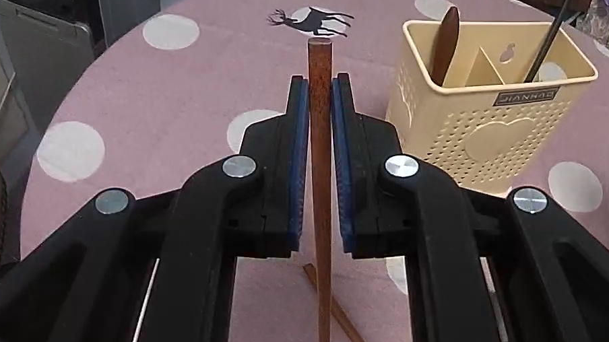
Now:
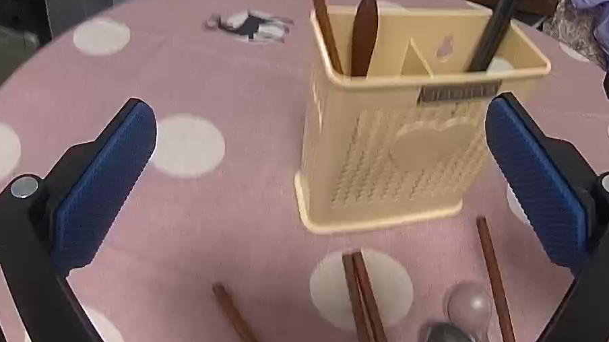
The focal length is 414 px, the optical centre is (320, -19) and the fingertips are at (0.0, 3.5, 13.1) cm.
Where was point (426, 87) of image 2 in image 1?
[502, 93]
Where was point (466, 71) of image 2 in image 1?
[530, 77]
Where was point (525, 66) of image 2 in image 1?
[579, 74]
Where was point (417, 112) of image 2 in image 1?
[492, 112]
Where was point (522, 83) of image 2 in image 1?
[575, 87]
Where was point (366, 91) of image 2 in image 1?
[456, 96]
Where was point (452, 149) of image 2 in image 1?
[512, 141]
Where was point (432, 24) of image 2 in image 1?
[498, 33]
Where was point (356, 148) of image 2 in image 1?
[439, 142]
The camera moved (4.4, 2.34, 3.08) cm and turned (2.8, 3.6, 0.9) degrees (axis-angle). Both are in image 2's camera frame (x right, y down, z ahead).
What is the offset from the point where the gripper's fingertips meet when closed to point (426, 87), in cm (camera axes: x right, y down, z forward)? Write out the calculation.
In image 1: (502, 93)
Lens distortion: too large to triangulate
Depth ≈ 20.2 cm
Right of the camera ≈ 5.4 cm
Down from the camera ≈ 5.4 cm
From the fingertips = (right, down, depth) − fingertips = (5.4, 5.4, 20.2) − (0.0, 3.5, 13.1) = (5.4, 1.9, 7.1) cm
Between the fingers? no
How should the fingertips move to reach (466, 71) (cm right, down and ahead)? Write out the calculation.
In image 1: (530, 77)
Lens distortion: too large to triangulate
Depth ≈ 27.4 cm
Right of the camera ≈ 10.3 cm
Down from the camera ≈ 6.3 cm
From the fingertips = (right, down, depth) − fingertips = (10.3, 6.3, 27.4) − (0.0, 3.5, 13.1) = (10.3, 2.8, 14.3) cm
Between the fingers? no
